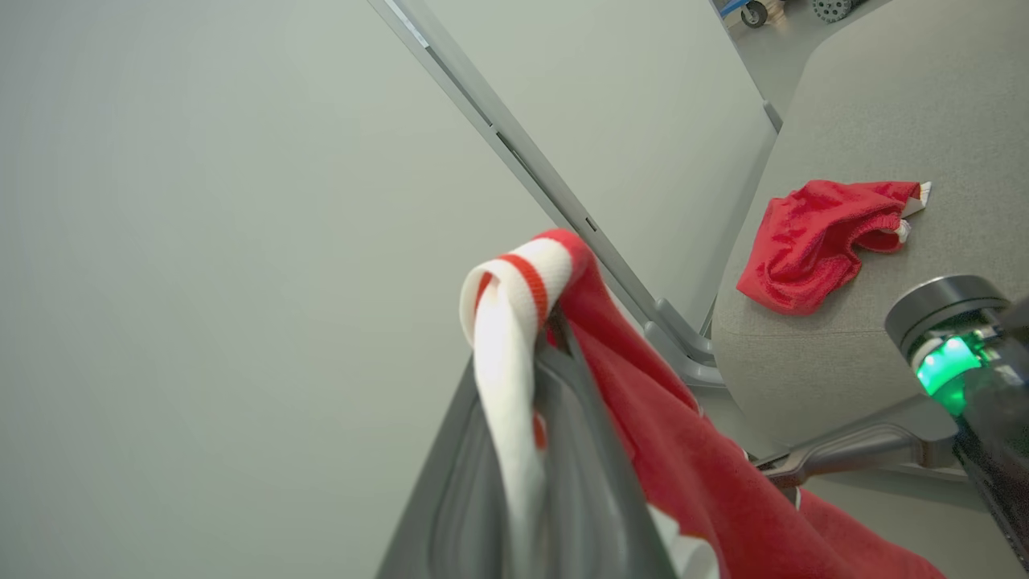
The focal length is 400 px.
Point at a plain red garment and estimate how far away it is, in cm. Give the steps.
Pixel: (811, 240)
Opposite edges: (800, 315), (851, 184)
Size in pixels = √((851 - 800)² + (315 - 184)²) = 141 px
Actual size ≈ 15.2 cm
Distance from the camera = focal length × actual size / size in pixels = 400 × 15.2 / 141 = 43.1 cm
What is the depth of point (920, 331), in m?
0.15
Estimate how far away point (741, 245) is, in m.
0.63
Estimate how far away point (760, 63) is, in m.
2.23
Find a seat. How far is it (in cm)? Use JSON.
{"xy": [884, 97], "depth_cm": 55.0}
